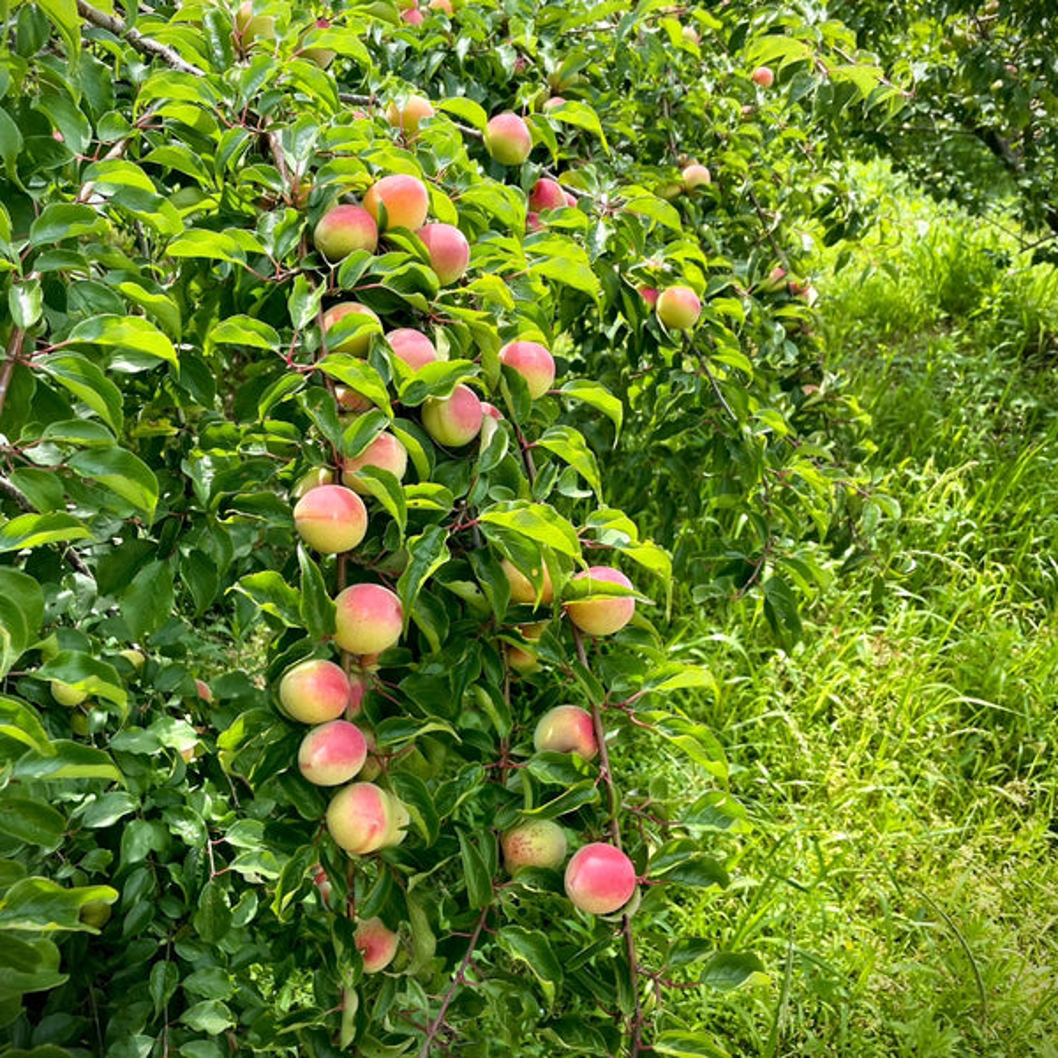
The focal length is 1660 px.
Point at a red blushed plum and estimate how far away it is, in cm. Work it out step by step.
Pixel: (360, 817)
Opposite edges: (355, 854), (365, 783)
Size in pixels = √((365 − 355)² + (854 − 783)²) = 72 px
Actual size ≈ 4.2 cm
Depth = focal length × actual size ÷ size in pixels = 1660 × 4.2 ÷ 72 = 96.8 cm
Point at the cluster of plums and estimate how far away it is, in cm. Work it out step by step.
Pixel: (378, 605)
Opposite edges: (392, 958), (406, 104)
Size in pixels = √((406 − 392)² + (958 − 104)²) = 854 px
Actual size ≈ 52.0 cm
Depth = focal length × actual size ÷ size in pixels = 1660 × 52.0 ÷ 854 = 101.1 cm
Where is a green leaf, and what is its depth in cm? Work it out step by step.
Pixel: (126, 337)
Opposite edges: (76, 327), (175, 350)
Size in pixels = √((175 − 76)² + (350 − 327)²) = 102 px
Actual size ≈ 6.0 cm
Depth = focal length × actual size ÷ size in pixels = 1660 × 6.0 ÷ 102 = 97.6 cm
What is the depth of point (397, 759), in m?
1.029
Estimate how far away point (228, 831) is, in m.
1.330
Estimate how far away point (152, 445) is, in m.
1.304
